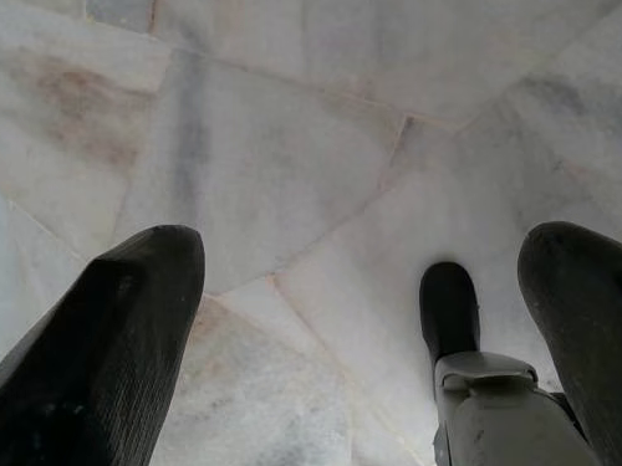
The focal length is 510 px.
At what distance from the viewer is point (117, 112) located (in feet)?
2.428

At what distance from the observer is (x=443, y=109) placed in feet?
2.182

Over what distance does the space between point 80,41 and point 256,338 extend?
50.8 cm

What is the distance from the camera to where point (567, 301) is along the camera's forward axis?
85mm

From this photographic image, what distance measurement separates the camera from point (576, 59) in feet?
2.109

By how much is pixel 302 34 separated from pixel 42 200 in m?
0.451

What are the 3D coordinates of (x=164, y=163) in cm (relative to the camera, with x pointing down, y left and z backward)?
(-9.9, 20.7, -72.6)

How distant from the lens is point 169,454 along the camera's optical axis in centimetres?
72.0

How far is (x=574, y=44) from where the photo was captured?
2.111 feet

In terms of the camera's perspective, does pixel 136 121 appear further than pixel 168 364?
Yes

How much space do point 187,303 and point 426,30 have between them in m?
0.664

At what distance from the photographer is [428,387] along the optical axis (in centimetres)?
66.4

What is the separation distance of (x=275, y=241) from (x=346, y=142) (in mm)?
166

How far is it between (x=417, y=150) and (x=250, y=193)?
233 millimetres

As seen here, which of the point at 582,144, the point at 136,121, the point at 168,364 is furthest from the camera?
the point at 136,121

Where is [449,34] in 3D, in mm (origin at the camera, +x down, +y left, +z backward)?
(-267, -186, -664)

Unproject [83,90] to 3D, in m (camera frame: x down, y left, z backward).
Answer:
(-0.211, 0.334, -0.750)

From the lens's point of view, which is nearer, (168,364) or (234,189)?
(168,364)

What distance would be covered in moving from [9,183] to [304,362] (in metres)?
0.512

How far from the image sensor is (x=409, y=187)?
67.1 centimetres

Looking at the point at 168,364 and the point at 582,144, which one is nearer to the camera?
the point at 168,364

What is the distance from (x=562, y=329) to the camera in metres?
0.087

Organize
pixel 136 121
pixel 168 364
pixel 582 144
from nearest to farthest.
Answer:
1. pixel 168 364
2. pixel 582 144
3. pixel 136 121
